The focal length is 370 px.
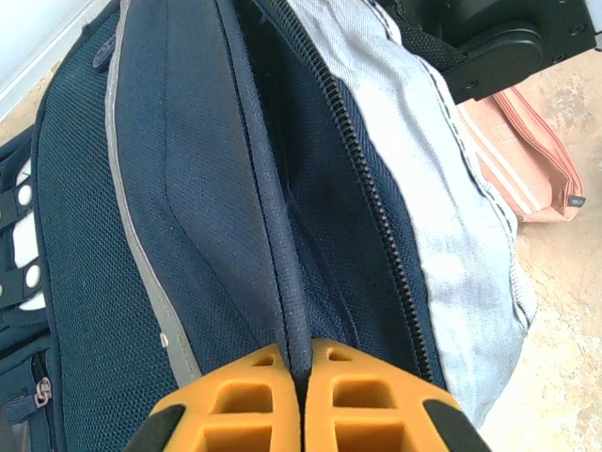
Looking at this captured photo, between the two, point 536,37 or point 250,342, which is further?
point 536,37

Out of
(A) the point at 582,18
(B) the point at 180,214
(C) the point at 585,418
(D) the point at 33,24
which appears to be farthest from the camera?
(D) the point at 33,24

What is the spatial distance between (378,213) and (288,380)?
0.146 ft

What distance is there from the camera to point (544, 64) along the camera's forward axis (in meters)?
0.191

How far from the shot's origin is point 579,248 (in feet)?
1.269

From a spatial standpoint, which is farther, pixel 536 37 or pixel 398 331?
pixel 536 37

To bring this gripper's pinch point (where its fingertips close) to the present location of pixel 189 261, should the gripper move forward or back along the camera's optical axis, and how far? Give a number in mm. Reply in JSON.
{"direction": "forward", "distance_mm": 26}

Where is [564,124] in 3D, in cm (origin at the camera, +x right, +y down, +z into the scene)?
(33.4, -12.3, 45.2)

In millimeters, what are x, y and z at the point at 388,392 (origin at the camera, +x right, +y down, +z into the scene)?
(17, 31, 66)

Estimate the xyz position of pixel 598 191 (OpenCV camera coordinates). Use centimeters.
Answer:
(34.6, -3.7, 41.6)

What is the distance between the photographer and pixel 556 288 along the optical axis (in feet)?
1.206

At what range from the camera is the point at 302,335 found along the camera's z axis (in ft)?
0.251

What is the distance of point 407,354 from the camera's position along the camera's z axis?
0.302 feet

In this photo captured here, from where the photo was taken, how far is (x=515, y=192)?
38.0cm

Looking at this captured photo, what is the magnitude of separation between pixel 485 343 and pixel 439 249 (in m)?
0.031

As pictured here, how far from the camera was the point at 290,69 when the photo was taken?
0.338ft

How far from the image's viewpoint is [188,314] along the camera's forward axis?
118 mm

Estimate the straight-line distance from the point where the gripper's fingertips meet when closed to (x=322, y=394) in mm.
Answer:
29

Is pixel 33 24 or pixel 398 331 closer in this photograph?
pixel 398 331

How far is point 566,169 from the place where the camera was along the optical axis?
1.287 feet

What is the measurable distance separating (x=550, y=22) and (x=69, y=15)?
56.7 cm

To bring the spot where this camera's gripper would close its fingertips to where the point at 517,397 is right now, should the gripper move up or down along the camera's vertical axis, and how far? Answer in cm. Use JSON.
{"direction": "down", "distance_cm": 12.2}

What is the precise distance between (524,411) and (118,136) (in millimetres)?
381

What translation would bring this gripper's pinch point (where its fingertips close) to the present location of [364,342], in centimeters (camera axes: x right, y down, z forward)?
(1.8, -0.2, 0.6)

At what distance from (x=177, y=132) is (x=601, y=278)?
443mm

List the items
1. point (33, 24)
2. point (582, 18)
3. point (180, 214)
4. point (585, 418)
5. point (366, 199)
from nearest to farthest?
point (366, 199)
point (180, 214)
point (582, 18)
point (585, 418)
point (33, 24)

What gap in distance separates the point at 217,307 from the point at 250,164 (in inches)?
1.89
